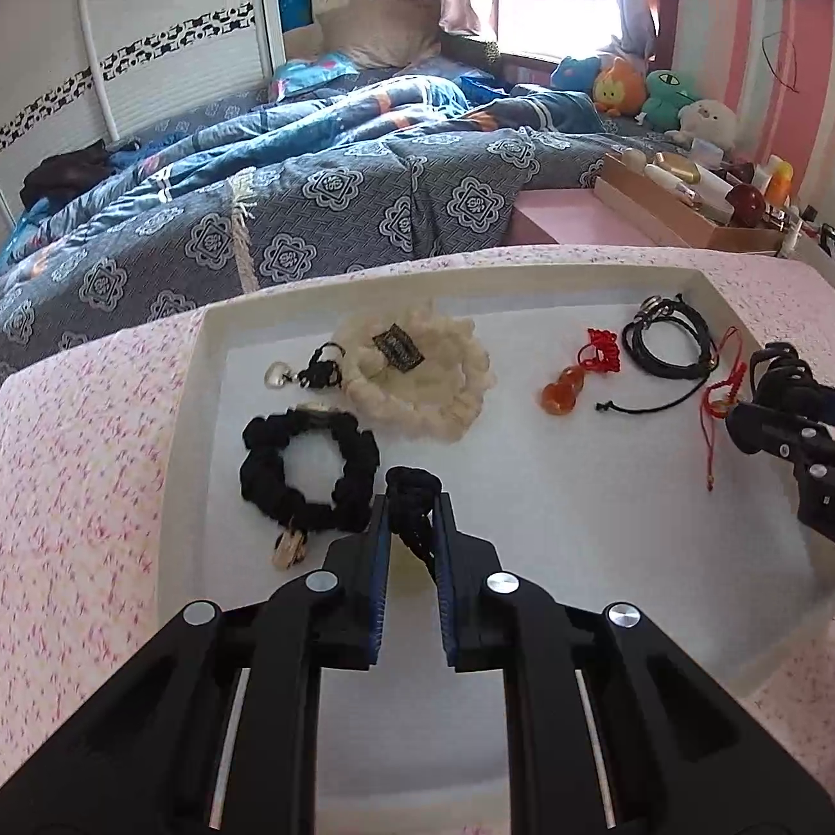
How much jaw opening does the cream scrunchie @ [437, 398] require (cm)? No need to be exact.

7 cm.

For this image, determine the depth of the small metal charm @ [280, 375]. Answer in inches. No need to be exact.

8 in.

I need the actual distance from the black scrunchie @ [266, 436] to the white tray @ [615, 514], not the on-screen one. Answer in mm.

160 mm.

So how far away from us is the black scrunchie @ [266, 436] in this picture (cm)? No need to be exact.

17 cm.

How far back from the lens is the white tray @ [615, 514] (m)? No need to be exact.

0.16 m.

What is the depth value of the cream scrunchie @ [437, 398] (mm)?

183 mm.

